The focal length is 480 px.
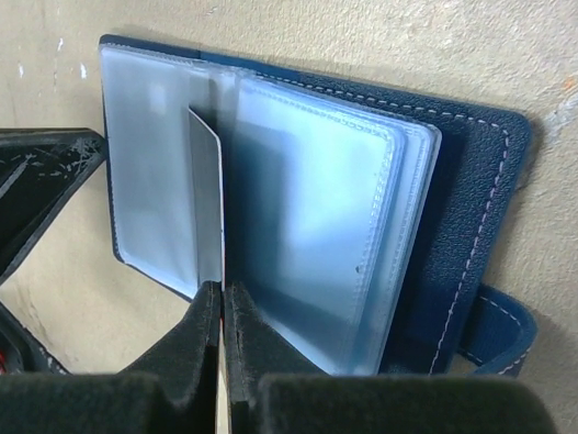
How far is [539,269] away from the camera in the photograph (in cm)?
11.3

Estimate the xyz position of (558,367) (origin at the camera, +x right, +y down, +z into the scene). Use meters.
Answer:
(0.062, 0.035, 0.116)

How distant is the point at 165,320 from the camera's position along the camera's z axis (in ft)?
0.748

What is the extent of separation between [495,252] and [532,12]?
2.00 inches

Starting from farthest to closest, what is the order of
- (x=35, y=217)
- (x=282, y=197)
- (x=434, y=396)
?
(x=35, y=217) > (x=282, y=197) > (x=434, y=396)

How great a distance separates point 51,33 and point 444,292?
0.693 ft

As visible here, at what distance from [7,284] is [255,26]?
0.364m

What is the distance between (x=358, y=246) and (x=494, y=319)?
0.117ft

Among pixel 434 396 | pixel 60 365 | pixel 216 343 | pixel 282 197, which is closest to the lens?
pixel 434 396

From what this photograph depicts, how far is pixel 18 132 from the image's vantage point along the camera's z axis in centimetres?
18.1

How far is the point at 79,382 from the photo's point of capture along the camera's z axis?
1.26 inches

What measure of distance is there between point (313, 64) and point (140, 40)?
0.080 metres

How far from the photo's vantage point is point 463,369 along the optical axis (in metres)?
0.127

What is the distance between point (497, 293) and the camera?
4.62 inches

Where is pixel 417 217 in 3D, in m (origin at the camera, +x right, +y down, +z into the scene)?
(0.029, 0.000, 0.114)

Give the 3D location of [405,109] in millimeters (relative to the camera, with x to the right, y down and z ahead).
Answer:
(27, -25, 117)

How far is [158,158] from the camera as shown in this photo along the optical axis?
178mm

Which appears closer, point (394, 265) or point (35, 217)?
point (394, 265)

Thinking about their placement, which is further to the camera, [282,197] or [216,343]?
[282,197]

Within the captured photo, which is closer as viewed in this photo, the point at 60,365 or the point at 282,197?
the point at 282,197

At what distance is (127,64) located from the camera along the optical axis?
0.568 feet

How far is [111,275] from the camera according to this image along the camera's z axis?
0.253m

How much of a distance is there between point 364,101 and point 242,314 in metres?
0.060
